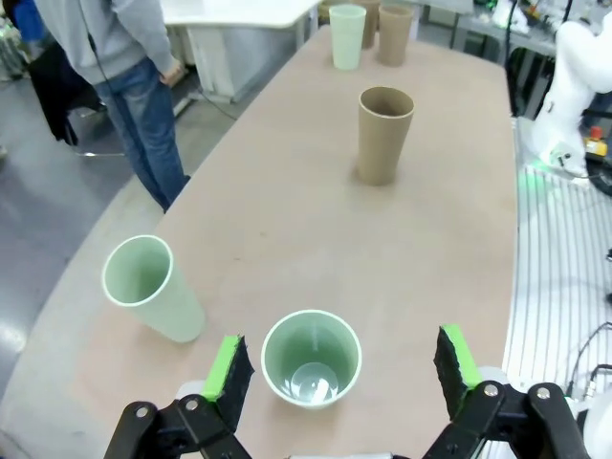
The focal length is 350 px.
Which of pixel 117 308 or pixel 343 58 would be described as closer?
pixel 117 308

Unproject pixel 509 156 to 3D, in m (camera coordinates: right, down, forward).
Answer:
(0.434, -0.170, 0.645)

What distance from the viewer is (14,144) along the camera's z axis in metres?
2.32

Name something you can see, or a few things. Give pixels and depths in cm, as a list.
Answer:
- mint cup (313, 356): 40.9 cm

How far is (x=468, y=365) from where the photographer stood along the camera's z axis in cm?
9.9

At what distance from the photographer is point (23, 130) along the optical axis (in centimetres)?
242.7

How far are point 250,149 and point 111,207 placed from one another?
1.53 metres

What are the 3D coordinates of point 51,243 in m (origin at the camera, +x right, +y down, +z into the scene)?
(-1.528, 0.046, 1.684)

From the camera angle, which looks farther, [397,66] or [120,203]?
[120,203]

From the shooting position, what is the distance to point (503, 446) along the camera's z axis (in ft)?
1.48

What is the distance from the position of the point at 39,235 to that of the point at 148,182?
97.6cm

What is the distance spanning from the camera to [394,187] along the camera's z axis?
0.60m

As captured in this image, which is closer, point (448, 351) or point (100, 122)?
point (448, 351)

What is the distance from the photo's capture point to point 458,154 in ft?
2.12

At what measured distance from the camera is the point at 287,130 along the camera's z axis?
70.1 centimetres

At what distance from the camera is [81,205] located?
1835 mm

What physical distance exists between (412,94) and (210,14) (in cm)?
93.5

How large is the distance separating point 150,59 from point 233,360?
3.977 feet
